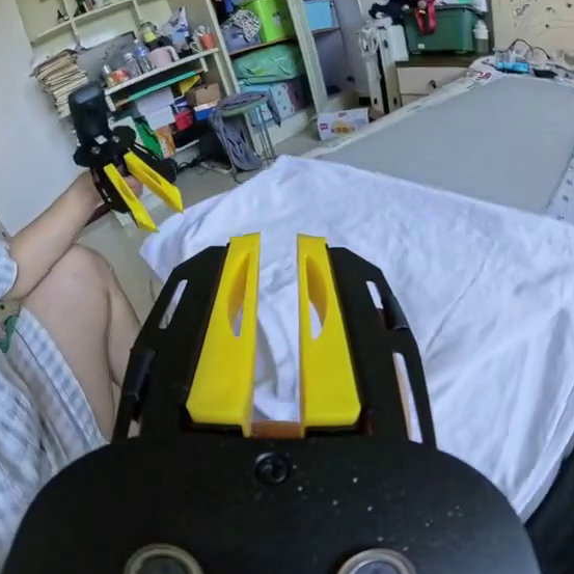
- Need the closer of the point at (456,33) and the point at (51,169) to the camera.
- The point at (456,33).
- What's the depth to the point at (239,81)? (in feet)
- 9.9 feet.
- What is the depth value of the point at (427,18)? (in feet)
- 6.5 feet.
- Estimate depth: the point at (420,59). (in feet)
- 7.5 feet.
